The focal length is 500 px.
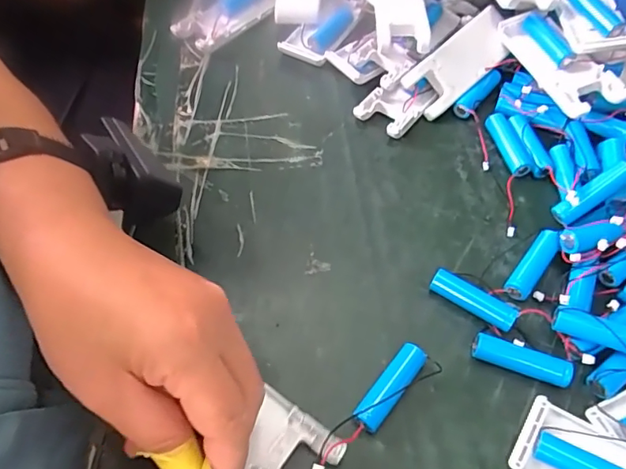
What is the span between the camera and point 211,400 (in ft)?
0.634

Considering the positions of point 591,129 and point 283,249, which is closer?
point 283,249

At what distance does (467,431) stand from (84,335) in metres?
0.193

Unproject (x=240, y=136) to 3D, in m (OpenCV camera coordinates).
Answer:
(-0.053, -0.072, 0.365)

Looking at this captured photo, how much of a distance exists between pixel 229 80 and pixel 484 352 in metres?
0.278

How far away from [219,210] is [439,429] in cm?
18.9

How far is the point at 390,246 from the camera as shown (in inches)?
12.53

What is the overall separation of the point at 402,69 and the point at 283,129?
0.101 m

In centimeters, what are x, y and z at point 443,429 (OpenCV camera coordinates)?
(6.8, 10.2, 26.0)

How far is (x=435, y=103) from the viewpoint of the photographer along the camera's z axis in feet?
1.230

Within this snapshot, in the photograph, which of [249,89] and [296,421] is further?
[249,89]

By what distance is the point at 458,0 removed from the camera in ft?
1.362

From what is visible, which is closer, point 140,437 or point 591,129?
point 140,437

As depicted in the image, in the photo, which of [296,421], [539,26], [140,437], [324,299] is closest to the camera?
[140,437]

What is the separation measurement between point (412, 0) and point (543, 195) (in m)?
0.174

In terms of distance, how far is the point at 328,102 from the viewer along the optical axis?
388 millimetres

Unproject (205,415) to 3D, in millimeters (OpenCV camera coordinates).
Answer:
(-42, 71, 195)

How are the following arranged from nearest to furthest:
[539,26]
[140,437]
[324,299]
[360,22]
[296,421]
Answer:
[140,437] < [296,421] < [324,299] < [539,26] < [360,22]

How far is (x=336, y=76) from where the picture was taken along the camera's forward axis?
404mm

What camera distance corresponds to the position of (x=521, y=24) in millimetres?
376

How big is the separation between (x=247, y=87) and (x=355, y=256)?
173mm

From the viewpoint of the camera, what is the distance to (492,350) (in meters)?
0.274

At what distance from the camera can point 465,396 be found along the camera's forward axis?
27.0cm
